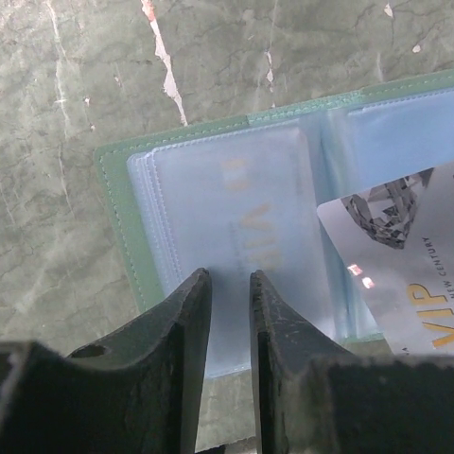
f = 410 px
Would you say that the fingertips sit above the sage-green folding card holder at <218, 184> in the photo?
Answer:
no
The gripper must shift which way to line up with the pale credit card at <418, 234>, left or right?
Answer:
right
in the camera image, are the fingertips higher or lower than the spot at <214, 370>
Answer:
higher
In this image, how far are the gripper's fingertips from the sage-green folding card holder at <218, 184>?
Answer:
4 cm
